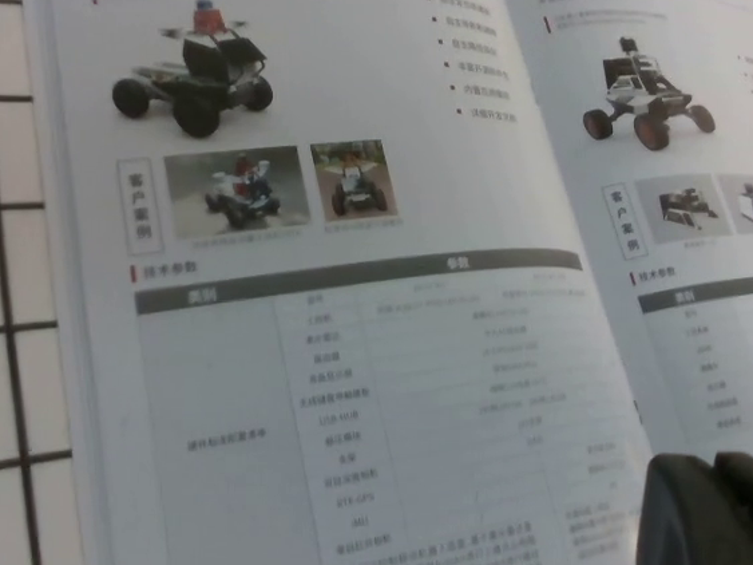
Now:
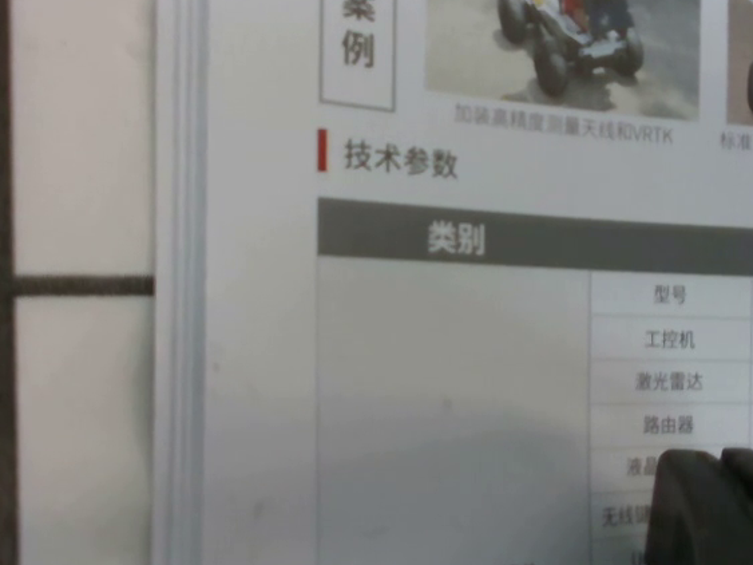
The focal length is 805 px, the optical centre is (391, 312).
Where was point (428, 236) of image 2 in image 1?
[188, 297]
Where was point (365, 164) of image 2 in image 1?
[154, 274]
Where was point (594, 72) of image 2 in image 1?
[257, 214]
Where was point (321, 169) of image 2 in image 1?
[134, 281]
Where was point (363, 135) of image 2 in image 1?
[151, 263]
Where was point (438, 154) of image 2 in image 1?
[187, 263]
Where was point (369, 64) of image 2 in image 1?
[149, 236]
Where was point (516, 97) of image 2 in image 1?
[221, 232]
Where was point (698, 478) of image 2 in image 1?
on the gripper
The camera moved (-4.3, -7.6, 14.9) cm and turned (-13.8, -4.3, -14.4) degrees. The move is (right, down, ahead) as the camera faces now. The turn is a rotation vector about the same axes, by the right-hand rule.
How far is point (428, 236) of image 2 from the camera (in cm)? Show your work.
Same point in image 1: (188, 297)
Lens distortion: small
Corrected for the turn = (188, 297) rotated by (13.8, 4.3, 14.4) degrees = (279, 57)
Parallax in y = 57 - 236 = -179 px
Pixels from centre = 57 - 312 = -255 px
Depth = (focal length * move down - pixels from centre * move ahead) / parallax = (805 * (-7.6) - (-255) * 14.9) / (-179) = (-6118 - (-3799.5)) / (-179) = -2318.5 / (-179) = 13.0 cm
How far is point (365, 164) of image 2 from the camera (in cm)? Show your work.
Same point in image 1: (154, 274)
Lens distortion: small
Corrected for the turn = (154, 274) rotated by (13.8, 4.3, 14.4) degrees = (250, 25)
Parallax in y = 25 - 164 = -139 px
Pixels from centre = 25 - 312 = -287 px
Depth = (focal length * move down - pixels from centre * move ahead) / parallax = (805 * (-7.6) - (-287) * 14.9) / (-139) = (-6118 - (-4276.3)) / (-139) = -1841.7 / (-139) = 13.2 cm
